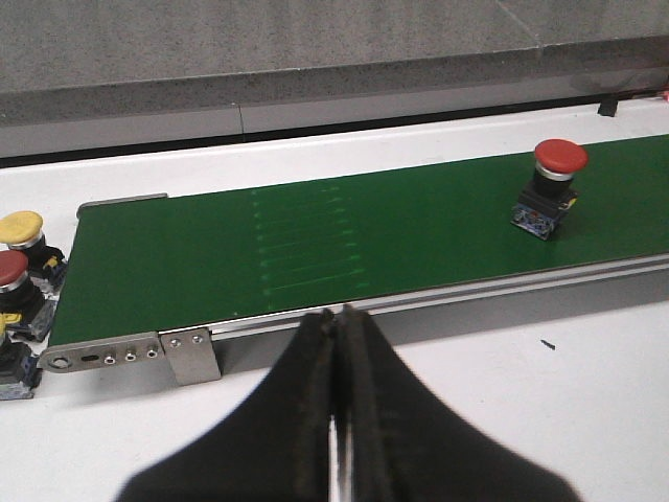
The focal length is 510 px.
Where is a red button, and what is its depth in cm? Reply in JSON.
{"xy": [560, 156], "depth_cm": 40.2}
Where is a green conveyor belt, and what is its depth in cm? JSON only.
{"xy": [159, 264], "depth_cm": 41.7}
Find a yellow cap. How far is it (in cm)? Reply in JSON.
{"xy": [22, 225], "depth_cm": 44.1}
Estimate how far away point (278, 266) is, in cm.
41.5
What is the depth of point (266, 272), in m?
0.409
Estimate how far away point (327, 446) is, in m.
0.088
